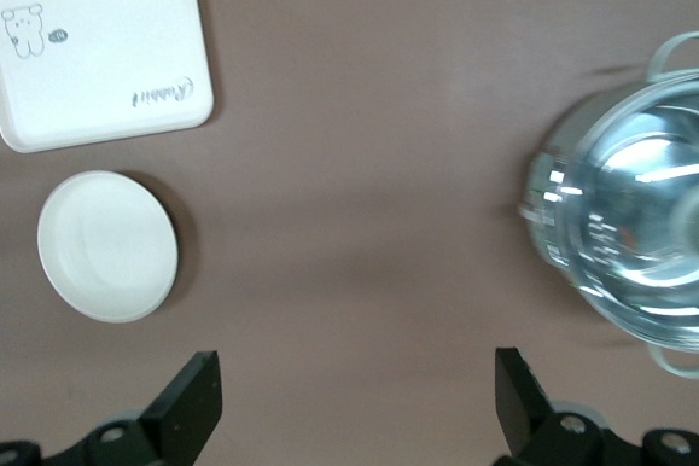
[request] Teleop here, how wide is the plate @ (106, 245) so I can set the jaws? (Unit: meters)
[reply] ~0.205 meters
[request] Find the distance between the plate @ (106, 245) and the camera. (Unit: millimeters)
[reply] ~622 millimeters
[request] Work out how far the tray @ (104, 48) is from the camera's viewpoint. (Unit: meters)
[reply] ~0.584 meters
